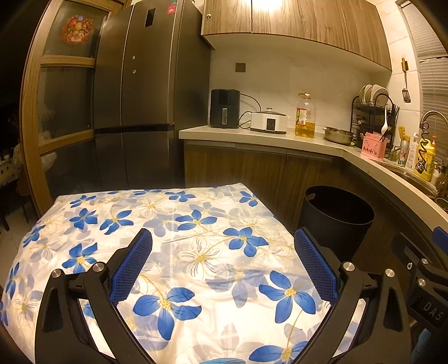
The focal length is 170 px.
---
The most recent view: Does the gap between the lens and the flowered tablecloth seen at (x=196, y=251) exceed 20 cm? Yes
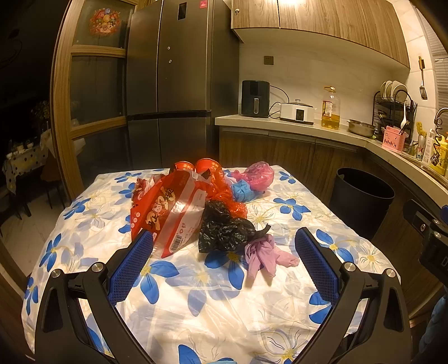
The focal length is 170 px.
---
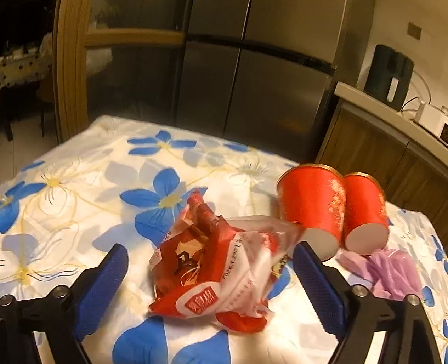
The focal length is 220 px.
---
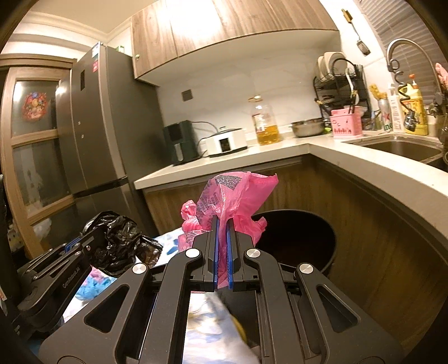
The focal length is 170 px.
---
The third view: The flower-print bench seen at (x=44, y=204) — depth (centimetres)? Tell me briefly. Approximately 15.9 cm.
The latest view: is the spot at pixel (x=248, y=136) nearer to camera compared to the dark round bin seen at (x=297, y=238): No
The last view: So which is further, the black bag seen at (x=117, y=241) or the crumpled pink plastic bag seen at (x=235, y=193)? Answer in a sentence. It's the black bag.
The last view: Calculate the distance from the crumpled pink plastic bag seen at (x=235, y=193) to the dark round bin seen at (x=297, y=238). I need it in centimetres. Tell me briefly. Looks like 29.2 cm.
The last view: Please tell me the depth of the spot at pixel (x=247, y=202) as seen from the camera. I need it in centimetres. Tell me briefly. Maybe 13.5 cm.
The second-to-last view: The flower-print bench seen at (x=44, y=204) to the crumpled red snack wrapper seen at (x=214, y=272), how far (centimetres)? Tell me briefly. About 17.9 cm apart.
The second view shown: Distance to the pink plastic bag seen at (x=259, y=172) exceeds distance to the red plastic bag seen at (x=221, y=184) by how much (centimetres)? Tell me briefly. Roughly 8.8 cm farther from the camera.
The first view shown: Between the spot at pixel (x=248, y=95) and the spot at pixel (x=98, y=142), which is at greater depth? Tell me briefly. The spot at pixel (x=248, y=95), by depth.
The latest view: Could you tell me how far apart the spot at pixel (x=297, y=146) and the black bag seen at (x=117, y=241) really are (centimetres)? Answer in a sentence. It comes to 75.2 cm.
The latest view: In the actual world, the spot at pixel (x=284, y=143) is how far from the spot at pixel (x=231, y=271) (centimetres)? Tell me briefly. Approximately 89.8 cm.
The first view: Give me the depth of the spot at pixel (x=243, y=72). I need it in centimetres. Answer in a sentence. I'd say 125.3 cm.
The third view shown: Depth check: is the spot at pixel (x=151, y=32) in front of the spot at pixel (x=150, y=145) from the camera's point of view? No
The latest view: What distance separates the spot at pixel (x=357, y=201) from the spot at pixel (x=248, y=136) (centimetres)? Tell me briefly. Just about 101.2 cm.
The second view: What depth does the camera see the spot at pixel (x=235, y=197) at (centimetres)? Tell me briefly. Roughly 39.4 cm.
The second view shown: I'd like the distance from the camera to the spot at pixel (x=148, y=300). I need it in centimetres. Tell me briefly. Looks like 17.8 cm.
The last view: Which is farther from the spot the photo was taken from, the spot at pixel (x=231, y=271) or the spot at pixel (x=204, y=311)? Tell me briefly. The spot at pixel (x=204, y=311).
